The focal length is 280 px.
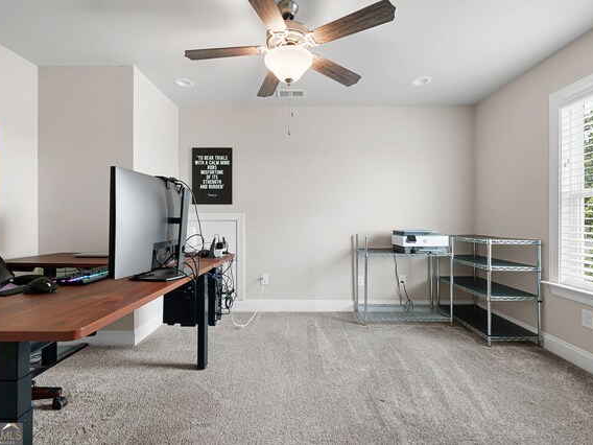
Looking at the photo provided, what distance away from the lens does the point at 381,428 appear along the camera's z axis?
4.69 ft

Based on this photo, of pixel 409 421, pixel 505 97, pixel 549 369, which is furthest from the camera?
pixel 505 97

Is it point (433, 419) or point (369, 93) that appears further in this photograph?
point (369, 93)

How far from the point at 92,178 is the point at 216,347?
1.78 metres

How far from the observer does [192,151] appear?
3.20 metres

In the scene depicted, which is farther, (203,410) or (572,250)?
(572,250)

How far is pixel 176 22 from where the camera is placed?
1.84 m

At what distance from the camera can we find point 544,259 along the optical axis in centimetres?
237

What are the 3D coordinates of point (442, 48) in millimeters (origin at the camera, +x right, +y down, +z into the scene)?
(1091, -1307, 2148)

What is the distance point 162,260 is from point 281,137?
7.51 feet

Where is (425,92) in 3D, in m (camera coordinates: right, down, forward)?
(1.31, -1.33, 2.91)

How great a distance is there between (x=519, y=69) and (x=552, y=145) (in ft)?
2.42

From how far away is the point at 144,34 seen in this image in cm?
197

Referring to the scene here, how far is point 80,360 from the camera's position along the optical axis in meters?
2.05

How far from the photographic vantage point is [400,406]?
5.25 ft

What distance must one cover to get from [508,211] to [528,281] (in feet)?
2.19

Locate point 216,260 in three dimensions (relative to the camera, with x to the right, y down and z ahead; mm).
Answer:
(-561, 266, 1956)

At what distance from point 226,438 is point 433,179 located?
10.2 feet

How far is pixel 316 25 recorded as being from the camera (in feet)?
6.21

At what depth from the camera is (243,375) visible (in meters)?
1.89

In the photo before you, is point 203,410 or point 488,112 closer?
point 203,410

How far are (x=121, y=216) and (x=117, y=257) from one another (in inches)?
6.1

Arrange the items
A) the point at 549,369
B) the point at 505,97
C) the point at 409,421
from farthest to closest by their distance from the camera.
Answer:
the point at 505,97
the point at 549,369
the point at 409,421
